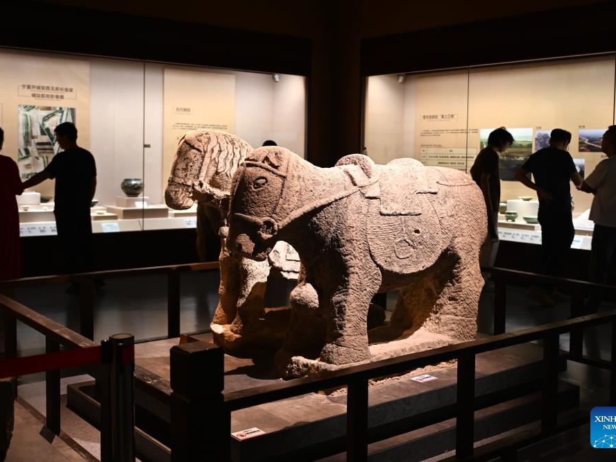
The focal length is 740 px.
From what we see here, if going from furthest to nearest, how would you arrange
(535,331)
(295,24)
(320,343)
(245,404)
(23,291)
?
(295,24), (23,291), (320,343), (535,331), (245,404)

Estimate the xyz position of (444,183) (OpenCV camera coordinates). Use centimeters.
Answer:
(71, -25, 389)

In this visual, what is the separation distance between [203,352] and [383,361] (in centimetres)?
72

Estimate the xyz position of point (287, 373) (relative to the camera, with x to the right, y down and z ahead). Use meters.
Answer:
(-0.10, 0.68, 3.52)

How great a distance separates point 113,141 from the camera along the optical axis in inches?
314

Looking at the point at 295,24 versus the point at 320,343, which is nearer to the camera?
the point at 320,343

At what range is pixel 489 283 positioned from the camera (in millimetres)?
7910

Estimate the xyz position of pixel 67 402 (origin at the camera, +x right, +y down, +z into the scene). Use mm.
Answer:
(-1308, 934, 4016)

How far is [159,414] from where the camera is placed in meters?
3.47

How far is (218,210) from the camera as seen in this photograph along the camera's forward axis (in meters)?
4.46

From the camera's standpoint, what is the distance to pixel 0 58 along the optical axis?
23.6 feet

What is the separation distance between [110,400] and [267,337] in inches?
74.1

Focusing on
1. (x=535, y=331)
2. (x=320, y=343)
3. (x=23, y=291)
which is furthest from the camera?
(x=23, y=291)

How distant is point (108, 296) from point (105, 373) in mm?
4952

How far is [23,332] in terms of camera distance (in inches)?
222

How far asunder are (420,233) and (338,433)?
1061mm

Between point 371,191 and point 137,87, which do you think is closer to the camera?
point 371,191

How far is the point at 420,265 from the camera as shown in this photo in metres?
3.66

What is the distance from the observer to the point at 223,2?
8.44 m

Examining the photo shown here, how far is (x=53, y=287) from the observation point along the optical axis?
7.51 metres

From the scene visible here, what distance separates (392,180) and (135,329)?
9.74 ft

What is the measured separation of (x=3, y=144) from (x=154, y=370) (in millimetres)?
4463
